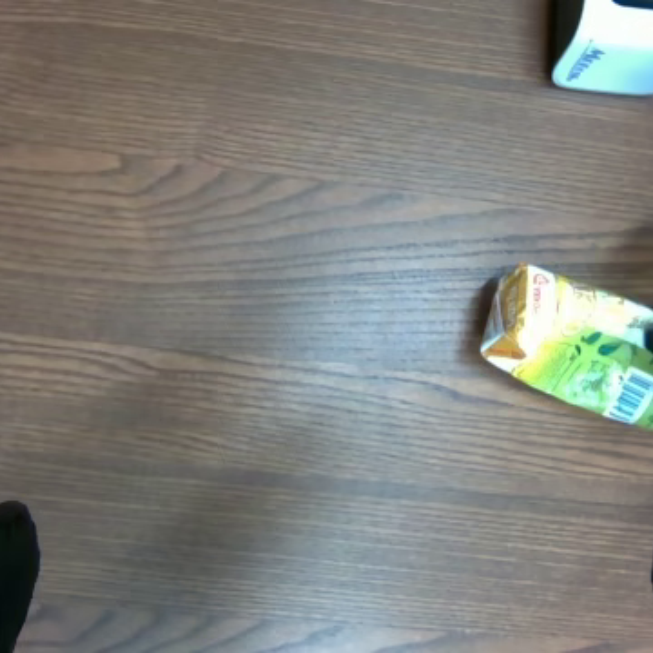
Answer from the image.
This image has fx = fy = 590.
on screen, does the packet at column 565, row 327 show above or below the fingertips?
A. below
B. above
B
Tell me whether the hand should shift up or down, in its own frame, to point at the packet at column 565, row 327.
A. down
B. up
A
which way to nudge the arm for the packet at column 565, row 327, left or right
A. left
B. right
B
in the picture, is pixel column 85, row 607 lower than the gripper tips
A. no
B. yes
B
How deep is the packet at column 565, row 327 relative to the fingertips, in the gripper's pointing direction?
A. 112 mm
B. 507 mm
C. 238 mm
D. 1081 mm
C
